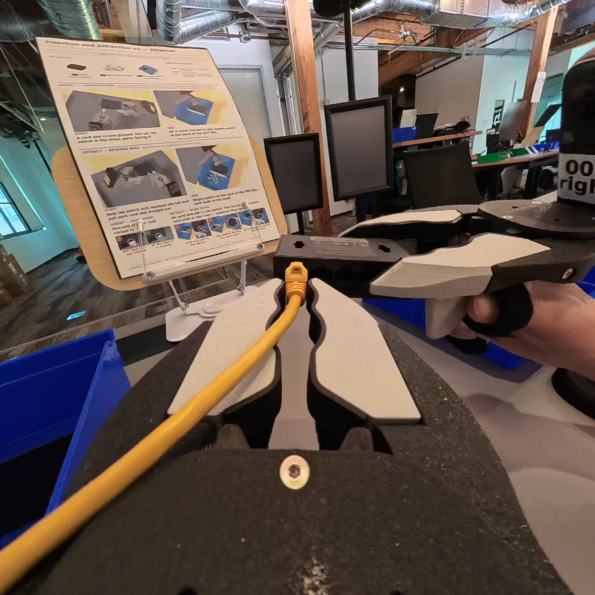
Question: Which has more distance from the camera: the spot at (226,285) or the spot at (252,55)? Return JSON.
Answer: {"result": "spot at (252,55)"}

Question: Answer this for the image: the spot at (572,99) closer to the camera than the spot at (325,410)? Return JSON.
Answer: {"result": false}

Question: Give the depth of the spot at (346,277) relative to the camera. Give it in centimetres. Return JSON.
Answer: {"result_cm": 14.5}

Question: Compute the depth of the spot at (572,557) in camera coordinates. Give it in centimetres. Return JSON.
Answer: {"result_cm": 16.3}

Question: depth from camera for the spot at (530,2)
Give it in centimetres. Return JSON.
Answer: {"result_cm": 401.5}

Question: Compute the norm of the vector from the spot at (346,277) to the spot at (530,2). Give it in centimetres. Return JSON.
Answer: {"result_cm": 714.9}

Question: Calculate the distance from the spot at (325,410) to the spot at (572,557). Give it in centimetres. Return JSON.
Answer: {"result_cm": 23.8}

